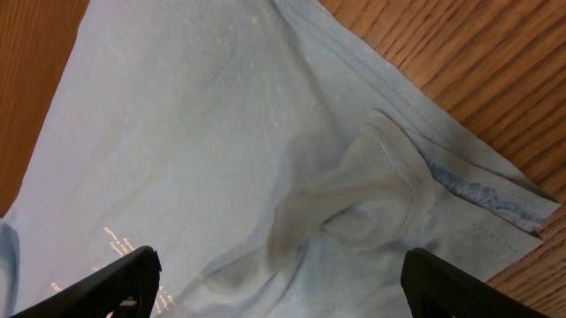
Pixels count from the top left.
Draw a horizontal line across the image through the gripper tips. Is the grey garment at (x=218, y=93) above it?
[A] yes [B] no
A
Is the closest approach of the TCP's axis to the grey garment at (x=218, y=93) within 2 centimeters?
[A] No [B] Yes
A
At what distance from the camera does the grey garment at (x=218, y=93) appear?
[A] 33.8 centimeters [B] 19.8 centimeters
B
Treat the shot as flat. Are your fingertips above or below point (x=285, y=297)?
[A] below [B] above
B
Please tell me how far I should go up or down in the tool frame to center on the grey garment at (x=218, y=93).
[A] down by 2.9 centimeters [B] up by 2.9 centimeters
B
